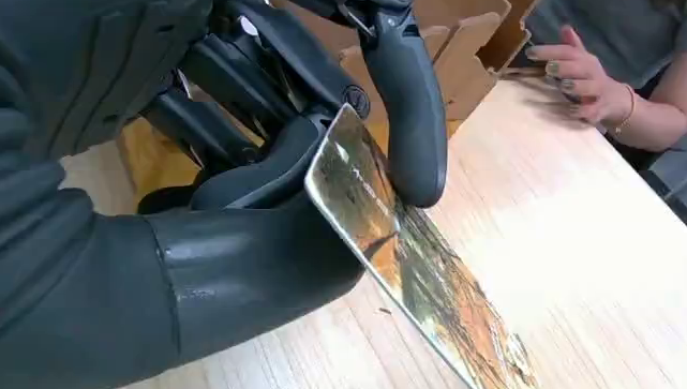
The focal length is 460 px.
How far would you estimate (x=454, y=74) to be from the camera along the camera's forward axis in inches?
8.30

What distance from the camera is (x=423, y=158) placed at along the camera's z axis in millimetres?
127

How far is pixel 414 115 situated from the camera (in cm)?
12.9

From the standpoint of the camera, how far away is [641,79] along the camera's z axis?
0.78 meters

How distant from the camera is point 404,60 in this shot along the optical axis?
0.13m

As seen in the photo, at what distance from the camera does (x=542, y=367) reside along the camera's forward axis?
234mm

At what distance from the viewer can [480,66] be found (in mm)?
218
